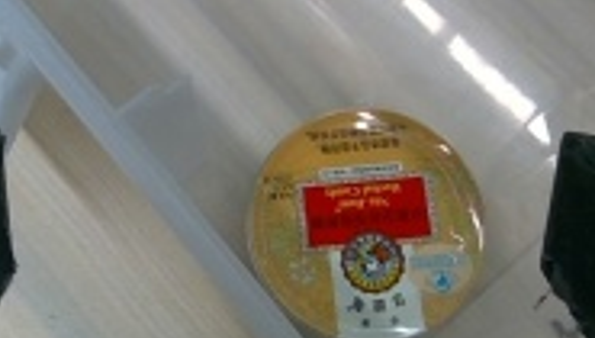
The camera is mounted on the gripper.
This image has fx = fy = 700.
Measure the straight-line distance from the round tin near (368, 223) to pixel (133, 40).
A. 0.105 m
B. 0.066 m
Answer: A. 0.105 m
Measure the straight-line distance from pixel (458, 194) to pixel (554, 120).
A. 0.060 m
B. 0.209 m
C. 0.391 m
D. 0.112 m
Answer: A. 0.060 m
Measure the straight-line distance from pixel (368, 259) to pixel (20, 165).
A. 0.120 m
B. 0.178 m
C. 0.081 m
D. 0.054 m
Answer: A. 0.120 m
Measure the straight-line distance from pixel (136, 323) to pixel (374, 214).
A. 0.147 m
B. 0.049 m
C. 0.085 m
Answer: C. 0.085 m
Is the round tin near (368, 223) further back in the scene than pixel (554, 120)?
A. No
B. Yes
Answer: A. No
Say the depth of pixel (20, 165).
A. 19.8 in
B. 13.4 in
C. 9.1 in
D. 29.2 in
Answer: C. 9.1 in
